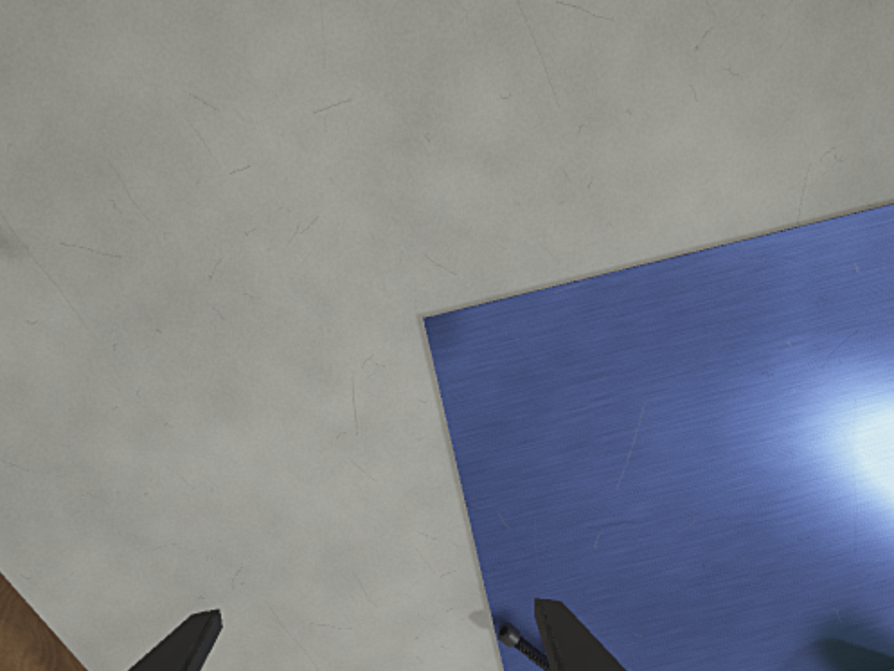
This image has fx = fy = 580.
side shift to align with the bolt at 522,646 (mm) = right by 47
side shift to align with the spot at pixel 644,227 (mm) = right by 77
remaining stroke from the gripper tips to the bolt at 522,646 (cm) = 9.4
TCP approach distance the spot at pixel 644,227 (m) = 0.092
